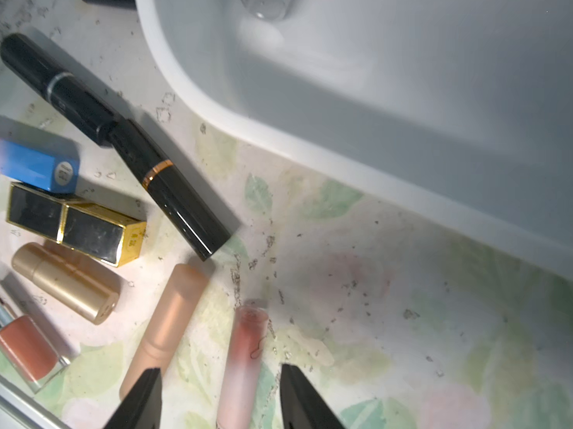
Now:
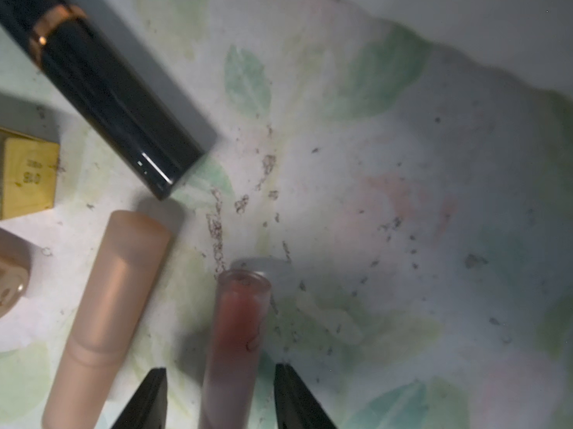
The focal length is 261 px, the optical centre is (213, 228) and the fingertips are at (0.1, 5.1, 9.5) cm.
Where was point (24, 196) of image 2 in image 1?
[127, 253]
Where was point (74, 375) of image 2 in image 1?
[145, 363]
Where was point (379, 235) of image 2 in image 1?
[342, 291]
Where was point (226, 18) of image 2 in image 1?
[247, 159]
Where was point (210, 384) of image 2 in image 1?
[226, 382]
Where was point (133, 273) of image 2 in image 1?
[184, 303]
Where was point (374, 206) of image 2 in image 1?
[338, 272]
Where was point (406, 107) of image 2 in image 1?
[356, 213]
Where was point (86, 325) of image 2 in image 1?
[154, 332]
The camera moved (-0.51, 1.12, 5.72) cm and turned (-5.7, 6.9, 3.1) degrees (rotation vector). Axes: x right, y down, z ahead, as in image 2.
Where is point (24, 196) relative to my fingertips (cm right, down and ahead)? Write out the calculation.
In image 1: (127, 253)
Lens distortion: small
Without the rotation = (127, 253) rotated by (5.7, -6.9, -3.1) degrees = (92, 233)
Shift in x = 92 - 24 = 68 px
Pixels from centre = 92 - 213 = -121 px
Depth = (focal length * move right - pixels from centre * move ahead) / shift = (261 * (-0.51) - (-121) * 5.72) / 68 = (-133.11 - (-692.12)) / 68 = 559.01 / 68 = 8.2 cm
Right of the camera = (x - centre x) * depth / focal length = (24 - 213) * 8.2 / 261 = -5.9 cm
Down from the camera = (y - centre y) * depth / focal length = (196 - 228) * 8.2 / 261 = -1.0 cm
From the fingertips = (right, down, depth) - fingertips = (-5.9, -1.0, 8.2) - (0.1, 5.1, 9.5) = (-6.0, -6.1, -1.3) cm
Between the fingers? no
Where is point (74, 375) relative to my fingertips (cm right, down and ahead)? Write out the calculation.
In image 1: (145, 363)
Lens distortion: small
Without the rotation = (145, 363) rotated by (5.7, -6.9, -3.1) degrees = (121, 340)
Shift in x = 121 - 74 = 47 px
Pixels from centre = 121 - 213 = -92 px
Depth = (focal length * move right - pixels from centre * move ahead) / shift = (261 * (-0.51) - (-92) * 5.72) / 47 = (-133.11 - (-526.24)) / 47 = 393.13 / 47 = 8.4 cm
Right of the camera ~ -4.5 cm
Down from the camera ~ 4.4 cm
From the fingertips = (right, down, depth) - fingertips = (-4.5, 4.4, 8.4) - (0.1, 5.1, 9.5) = (-4.6, -0.7, -1.1) cm
Between the fingers? maybe
